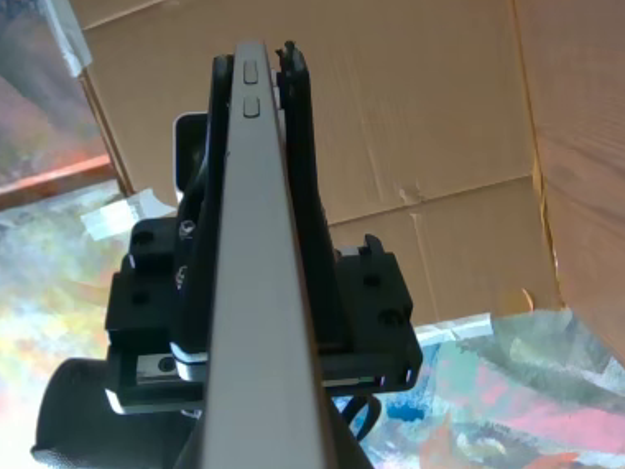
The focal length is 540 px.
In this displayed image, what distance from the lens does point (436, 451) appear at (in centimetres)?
99.9

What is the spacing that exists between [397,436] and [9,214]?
0.790m

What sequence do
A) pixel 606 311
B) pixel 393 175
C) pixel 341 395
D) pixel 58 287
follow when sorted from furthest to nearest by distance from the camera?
pixel 58 287, pixel 393 175, pixel 606 311, pixel 341 395

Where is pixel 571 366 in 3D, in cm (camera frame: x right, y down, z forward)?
(41.6, 21.3, 91.2)

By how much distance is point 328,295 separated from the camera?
5.90 inches

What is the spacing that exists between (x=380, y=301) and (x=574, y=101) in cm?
52.4

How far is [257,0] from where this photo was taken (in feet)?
2.377

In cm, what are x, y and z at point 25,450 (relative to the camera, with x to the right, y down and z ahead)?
(-58.5, 44.1, 102.9)

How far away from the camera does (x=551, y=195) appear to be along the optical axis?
768mm

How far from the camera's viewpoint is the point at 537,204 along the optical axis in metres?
0.808

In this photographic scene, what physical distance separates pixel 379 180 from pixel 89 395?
62.8 cm

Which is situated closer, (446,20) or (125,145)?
(446,20)

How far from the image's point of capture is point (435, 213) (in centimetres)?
82.0

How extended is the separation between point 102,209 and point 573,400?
2.756 feet

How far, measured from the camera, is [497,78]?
74.5cm

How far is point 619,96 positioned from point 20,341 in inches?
38.49

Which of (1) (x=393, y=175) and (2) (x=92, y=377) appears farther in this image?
(1) (x=393, y=175)

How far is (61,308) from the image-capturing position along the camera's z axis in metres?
0.911

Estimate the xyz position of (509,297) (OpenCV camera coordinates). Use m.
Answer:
(0.301, 0.097, 0.864)

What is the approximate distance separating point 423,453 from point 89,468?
0.886 metres

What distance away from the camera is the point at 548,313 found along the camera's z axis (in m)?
0.881

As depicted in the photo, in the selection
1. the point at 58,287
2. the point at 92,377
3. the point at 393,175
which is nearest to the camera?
the point at 92,377

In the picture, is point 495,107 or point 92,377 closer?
point 92,377
